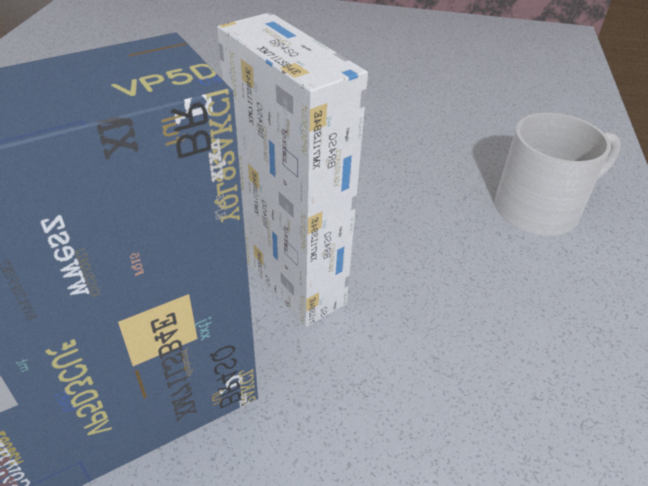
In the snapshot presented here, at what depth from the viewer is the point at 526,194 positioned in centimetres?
48.6

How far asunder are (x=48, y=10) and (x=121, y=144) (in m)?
0.735

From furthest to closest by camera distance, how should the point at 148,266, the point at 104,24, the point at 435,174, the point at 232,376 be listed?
1. the point at 104,24
2. the point at 435,174
3. the point at 232,376
4. the point at 148,266

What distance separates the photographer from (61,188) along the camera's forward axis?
0.212 meters

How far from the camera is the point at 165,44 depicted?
0.250 metres

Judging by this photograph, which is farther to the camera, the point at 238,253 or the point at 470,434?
the point at 470,434

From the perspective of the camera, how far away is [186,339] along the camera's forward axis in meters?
0.302

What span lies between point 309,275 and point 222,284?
0.338ft

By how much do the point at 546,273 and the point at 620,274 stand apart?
6.1 centimetres

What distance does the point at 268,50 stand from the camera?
32.2 cm

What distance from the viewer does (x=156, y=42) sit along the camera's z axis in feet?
0.825

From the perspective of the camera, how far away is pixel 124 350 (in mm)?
282

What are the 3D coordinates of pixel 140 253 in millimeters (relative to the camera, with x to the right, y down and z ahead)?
(-79, 4, 250)

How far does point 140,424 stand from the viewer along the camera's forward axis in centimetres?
32.6

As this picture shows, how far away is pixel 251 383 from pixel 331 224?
111 millimetres

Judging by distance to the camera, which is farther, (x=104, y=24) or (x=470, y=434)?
(x=104, y=24)

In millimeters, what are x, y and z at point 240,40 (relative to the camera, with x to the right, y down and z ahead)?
(-48, -115, 330)
